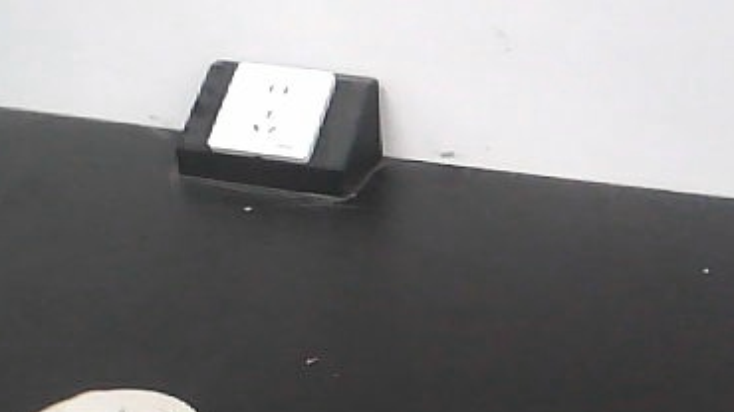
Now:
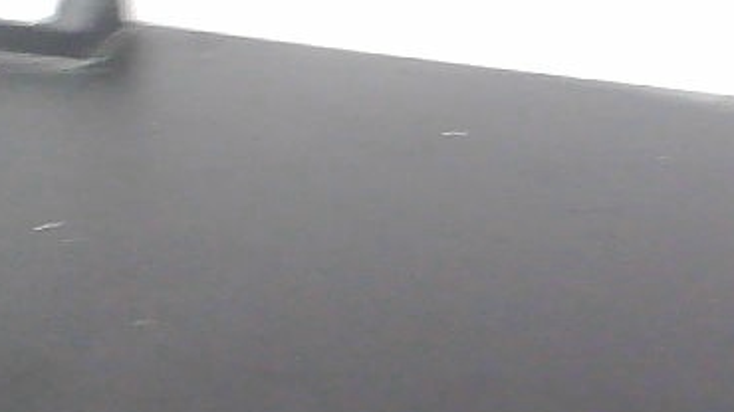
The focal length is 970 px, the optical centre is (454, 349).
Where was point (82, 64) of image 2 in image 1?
[338, 200]
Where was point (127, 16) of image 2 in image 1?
[390, 153]
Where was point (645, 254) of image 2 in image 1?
out of view
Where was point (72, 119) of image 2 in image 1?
[333, 253]
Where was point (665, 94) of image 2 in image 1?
out of view
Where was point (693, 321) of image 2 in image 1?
out of view
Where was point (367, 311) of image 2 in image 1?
out of view
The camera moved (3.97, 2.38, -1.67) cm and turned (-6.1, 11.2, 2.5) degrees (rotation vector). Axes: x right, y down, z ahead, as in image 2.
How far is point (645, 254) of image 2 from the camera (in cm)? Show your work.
In image 1: out of view, so can't triangulate
Depth ≈ 60.0 cm
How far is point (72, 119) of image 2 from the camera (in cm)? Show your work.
In image 1: (333, 253)
Lens distortion: small
Without the rotation = (333, 253) rotated by (6.1, -11.2, -2.5) degrees = (122, 150)
Disparity in x = 122 - 72 = 50 px
Pixels from centre = 122 - 454 = -332 px
Depth = (focal length * move right - pixels from centre * move ahead) / disparity = (970 * 3.97 - (-332) * (-1.67)) / 50 = (3850.9 - 554.44) / 50 = 3296.46 / 50 = 65.9 cm
